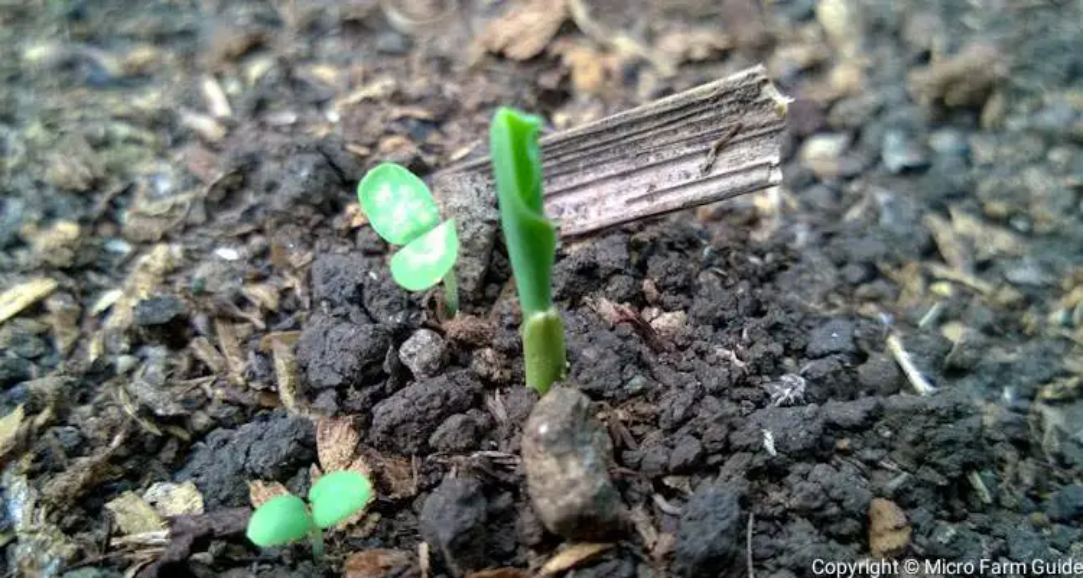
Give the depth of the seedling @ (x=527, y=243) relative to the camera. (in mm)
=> 122
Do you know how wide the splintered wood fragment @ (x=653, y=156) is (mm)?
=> 13
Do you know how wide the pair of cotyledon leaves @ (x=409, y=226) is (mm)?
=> 7
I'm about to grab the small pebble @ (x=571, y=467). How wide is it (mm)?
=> 8
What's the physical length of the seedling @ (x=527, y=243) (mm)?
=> 27
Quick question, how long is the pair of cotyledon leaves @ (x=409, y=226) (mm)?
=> 14
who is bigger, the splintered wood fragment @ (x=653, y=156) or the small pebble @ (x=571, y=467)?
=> splintered wood fragment
